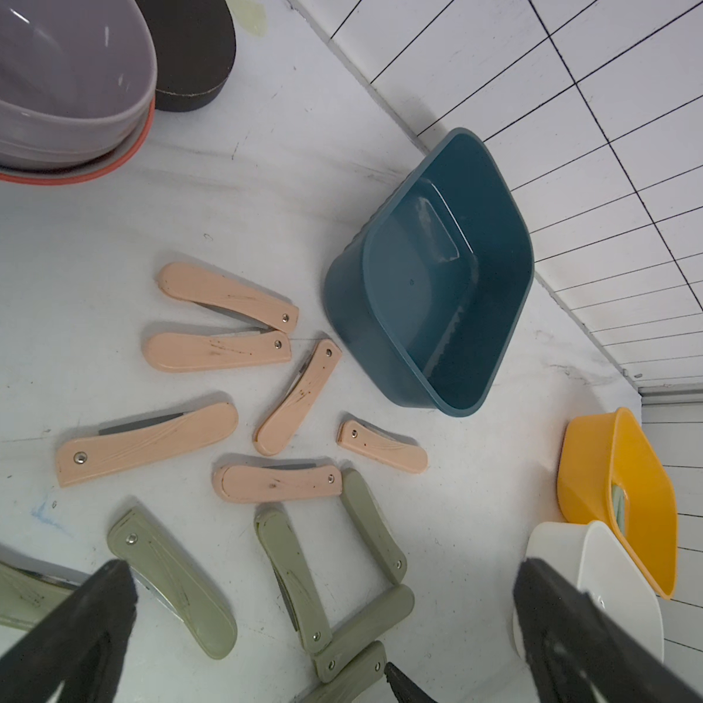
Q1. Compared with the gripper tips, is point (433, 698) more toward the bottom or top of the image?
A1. bottom

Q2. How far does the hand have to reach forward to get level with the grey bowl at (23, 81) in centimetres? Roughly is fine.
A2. 17 cm

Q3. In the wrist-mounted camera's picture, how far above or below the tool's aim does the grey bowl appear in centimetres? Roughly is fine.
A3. up 11 cm

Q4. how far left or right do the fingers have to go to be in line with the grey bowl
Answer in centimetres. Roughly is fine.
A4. left 14 cm

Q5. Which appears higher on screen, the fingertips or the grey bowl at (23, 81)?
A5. the grey bowl at (23, 81)

